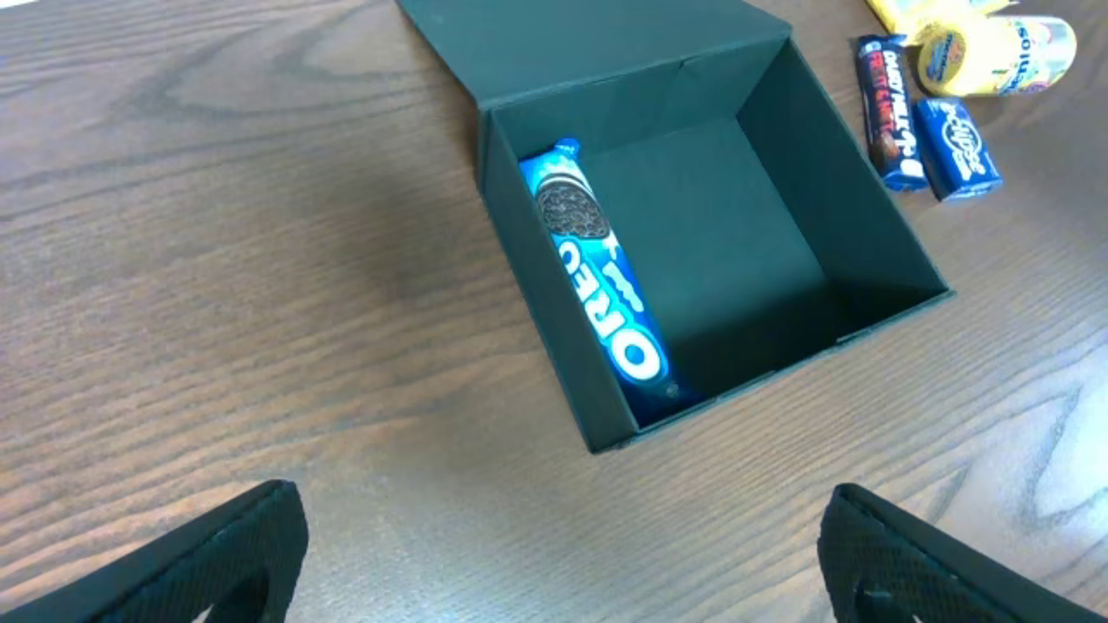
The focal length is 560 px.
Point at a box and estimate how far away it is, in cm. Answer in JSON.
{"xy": [771, 244], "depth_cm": 38.1}
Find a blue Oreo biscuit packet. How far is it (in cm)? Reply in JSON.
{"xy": [963, 172], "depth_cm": 39.9}
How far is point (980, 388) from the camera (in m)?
0.372
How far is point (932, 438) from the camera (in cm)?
35.4
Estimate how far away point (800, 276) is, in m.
0.376
